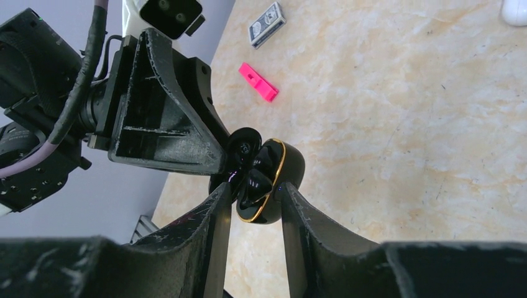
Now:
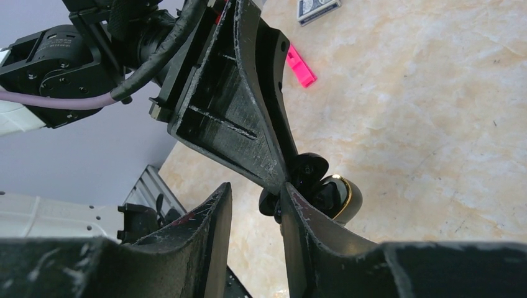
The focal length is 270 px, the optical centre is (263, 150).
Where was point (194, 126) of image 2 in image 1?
[133, 146]
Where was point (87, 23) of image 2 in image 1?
moved
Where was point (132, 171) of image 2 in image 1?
[126, 225]
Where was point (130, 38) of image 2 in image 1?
moved
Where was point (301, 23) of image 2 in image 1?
[254, 46]
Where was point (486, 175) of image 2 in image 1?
[449, 136]
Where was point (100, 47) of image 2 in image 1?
moved
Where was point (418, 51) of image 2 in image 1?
[361, 42]
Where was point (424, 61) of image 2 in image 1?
[368, 49]
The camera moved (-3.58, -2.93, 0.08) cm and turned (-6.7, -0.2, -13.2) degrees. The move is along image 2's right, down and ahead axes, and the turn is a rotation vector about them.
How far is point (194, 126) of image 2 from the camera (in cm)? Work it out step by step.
Match in image 1: (133, 146)
Lens distortion: small
Without the rotation = (133, 146) rotated by (6.7, 0.2, 13.2) degrees = (140, 85)
Disparity in x = 140 - 194 = -54 px
Pixels from centre = 140 - 263 = -123 px
Depth = (focal length * move right - pixels from centre * move ahead) / disparity = (270 * (-3.58) - (-123) * 0.08) / (-54) = (-966.6 - (-9.84)) / (-54) = -956.76 / (-54) = 17.7 cm
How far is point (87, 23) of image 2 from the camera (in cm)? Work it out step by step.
Match in image 1: it moved, so can't triangulate
Depth ~ 19.6 cm
